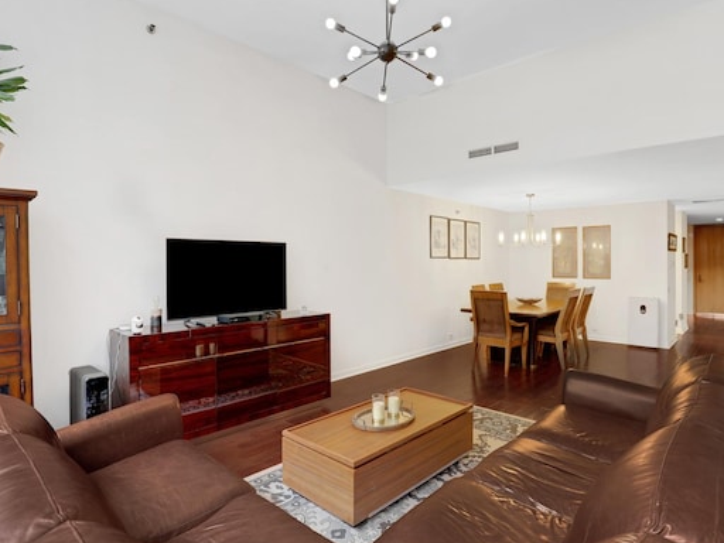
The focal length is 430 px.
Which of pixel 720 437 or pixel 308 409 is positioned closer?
pixel 720 437

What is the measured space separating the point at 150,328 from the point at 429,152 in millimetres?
3598

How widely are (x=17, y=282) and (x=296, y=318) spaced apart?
6.67ft

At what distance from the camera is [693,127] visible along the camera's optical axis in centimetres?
348

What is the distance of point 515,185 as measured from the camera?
5.54 meters

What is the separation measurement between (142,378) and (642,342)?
693cm

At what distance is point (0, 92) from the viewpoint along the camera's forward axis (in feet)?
8.32

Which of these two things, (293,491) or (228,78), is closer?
(293,491)

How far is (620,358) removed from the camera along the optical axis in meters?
5.94

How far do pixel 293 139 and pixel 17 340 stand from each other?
300 centimetres

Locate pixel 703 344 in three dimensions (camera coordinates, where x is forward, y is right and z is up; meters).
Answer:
(6.89, 5.41, -1.15)

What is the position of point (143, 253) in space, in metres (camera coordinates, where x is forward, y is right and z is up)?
(3.49, -1.75, 0.14)

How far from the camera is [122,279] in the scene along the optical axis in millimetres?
3375

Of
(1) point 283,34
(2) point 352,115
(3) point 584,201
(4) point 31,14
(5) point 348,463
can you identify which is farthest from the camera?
(3) point 584,201

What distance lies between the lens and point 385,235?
5.66m

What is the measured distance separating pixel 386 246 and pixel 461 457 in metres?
3.22

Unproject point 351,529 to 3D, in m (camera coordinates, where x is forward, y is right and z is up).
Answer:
(2.17, -0.05, -1.28)

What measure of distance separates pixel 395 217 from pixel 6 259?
4204 mm

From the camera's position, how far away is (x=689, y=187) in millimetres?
5601

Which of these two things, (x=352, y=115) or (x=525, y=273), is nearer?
(x=352, y=115)

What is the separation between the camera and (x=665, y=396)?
6.89ft

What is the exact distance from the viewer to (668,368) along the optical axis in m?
5.40

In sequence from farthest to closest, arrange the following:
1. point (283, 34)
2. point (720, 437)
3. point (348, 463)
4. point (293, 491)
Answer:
point (283, 34) > point (293, 491) > point (348, 463) > point (720, 437)
